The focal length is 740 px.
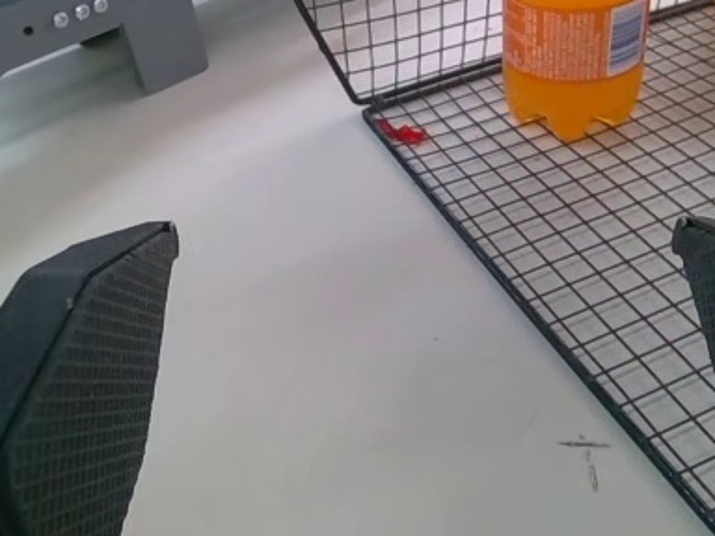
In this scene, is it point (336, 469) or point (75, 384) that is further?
point (336, 469)

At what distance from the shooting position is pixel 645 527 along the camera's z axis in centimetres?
20.0

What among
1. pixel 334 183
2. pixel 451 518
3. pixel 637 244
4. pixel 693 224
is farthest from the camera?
pixel 334 183

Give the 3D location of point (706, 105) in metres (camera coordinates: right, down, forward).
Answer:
(0.164, -0.077, 0.338)

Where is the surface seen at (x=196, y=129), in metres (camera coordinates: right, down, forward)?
(-0.083, -0.072, 0.377)

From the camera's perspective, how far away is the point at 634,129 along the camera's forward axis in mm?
333

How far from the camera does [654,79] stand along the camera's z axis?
0.361 metres

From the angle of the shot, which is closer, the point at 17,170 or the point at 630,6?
the point at 630,6

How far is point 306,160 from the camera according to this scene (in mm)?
344

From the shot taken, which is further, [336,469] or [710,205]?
[710,205]

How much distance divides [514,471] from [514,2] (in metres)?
0.188

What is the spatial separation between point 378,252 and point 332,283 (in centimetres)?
2.4

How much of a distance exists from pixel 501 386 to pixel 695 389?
5.9 cm

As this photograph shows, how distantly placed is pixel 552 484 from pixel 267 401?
0.092 m

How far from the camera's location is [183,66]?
1.362ft

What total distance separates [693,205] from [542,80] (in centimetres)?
8.0

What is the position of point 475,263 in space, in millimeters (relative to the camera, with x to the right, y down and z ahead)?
(45, -2, 281)

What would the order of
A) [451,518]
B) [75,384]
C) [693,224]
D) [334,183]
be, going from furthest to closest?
[334,183] > [451,518] > [693,224] > [75,384]

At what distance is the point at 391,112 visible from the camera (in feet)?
1.205

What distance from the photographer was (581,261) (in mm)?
275

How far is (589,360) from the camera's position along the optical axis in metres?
0.242

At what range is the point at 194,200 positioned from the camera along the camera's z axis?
0.332 metres

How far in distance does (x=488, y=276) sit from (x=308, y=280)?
6.8 centimetres
